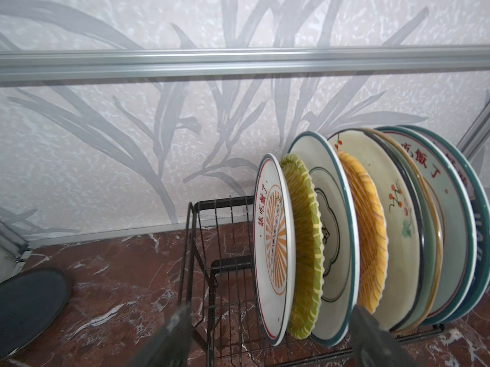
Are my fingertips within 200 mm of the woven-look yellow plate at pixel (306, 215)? Yes.
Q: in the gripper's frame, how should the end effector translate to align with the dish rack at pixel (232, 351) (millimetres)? In the plane normal to the approach direction, the tool must move to align with the dish rack by 72 mm to the left and 350 mm down.
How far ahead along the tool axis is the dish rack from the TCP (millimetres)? Measured along the approach axis, the fingertips are short of the dish rack by 177 mm.
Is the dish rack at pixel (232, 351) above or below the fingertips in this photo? In the photo, the dish rack at pixel (232, 351) is below the fingertips.
